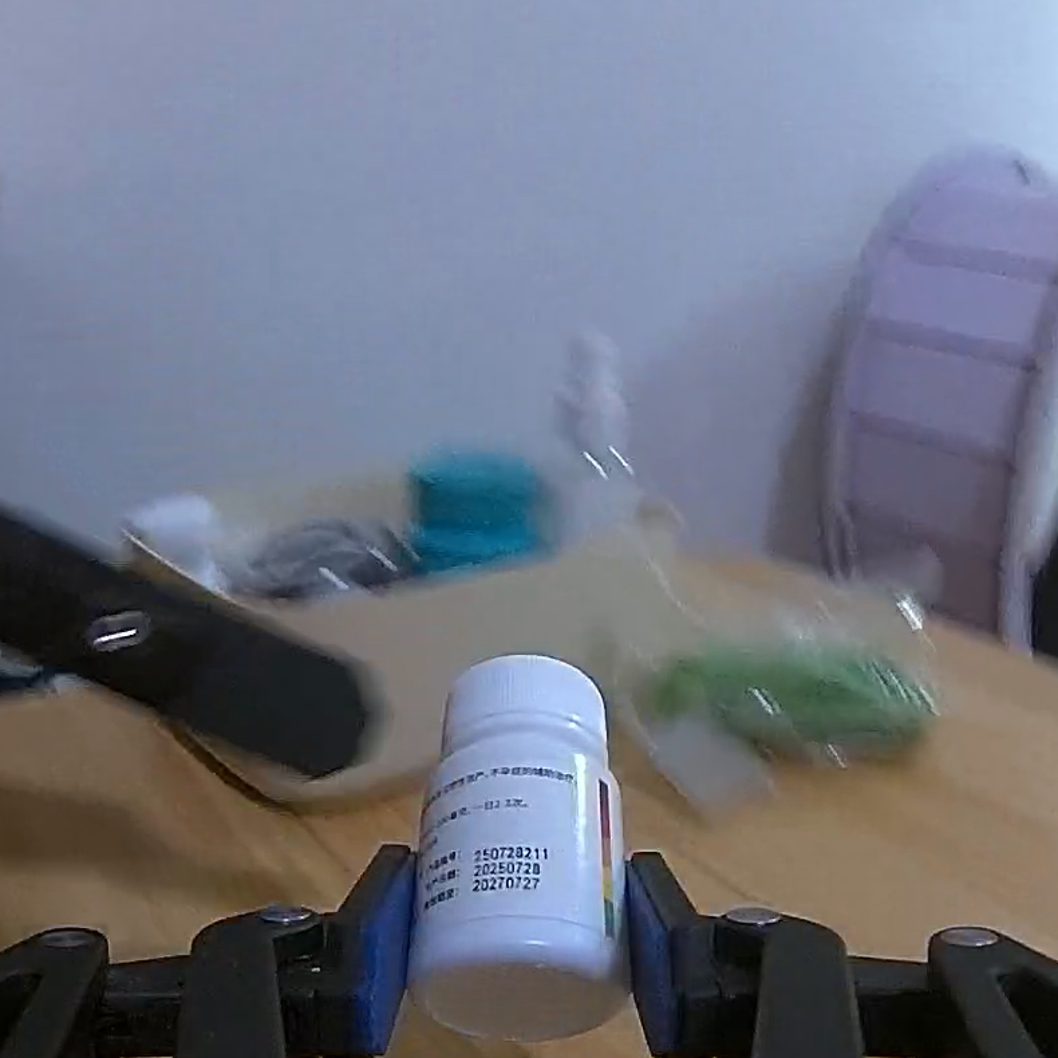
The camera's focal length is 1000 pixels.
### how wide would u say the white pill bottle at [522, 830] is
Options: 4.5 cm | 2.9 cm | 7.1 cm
2.9 cm

